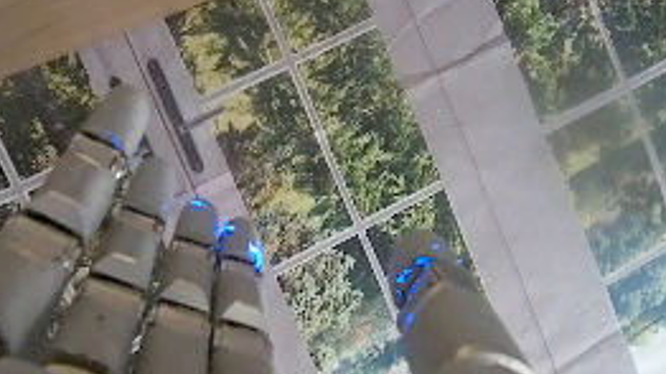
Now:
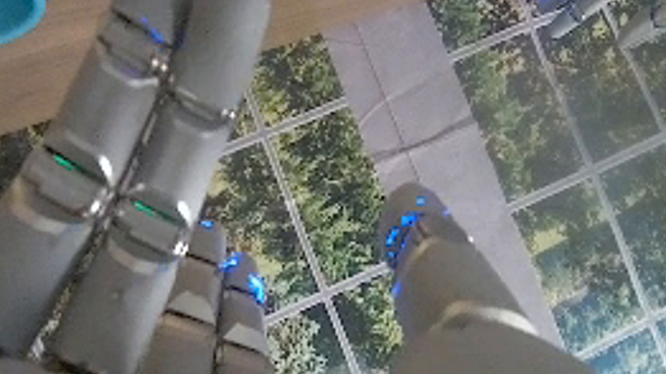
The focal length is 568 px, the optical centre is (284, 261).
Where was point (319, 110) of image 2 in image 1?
[346, 34]
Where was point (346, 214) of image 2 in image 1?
[378, 144]
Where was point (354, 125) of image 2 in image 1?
[383, 48]
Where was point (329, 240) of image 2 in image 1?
[361, 171]
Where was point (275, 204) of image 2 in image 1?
[305, 136]
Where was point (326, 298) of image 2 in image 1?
[360, 232]
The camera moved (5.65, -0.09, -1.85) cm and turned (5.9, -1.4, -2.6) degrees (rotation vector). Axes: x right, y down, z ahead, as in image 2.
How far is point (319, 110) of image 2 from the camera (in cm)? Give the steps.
Match in image 1: (346, 34)
Lens distortion: small, but non-square pixels can throw off triangulation
Depth ≈ 70.3 cm
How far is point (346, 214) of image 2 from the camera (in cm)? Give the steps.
Match in image 1: (378, 144)
Lens distortion: small, but non-square pixels can throw off triangulation
Depth ≈ 69.9 cm
